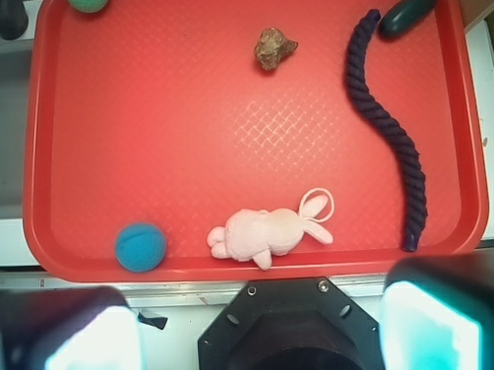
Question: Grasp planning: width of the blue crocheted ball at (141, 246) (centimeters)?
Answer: 3.9 cm

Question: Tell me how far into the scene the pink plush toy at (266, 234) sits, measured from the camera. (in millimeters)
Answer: 255 mm

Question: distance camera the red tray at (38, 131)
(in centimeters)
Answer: 28.5 cm

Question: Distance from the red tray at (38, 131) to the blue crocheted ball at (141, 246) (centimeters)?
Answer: 14.8 cm

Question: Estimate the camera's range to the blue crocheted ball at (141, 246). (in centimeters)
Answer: 25.3 cm

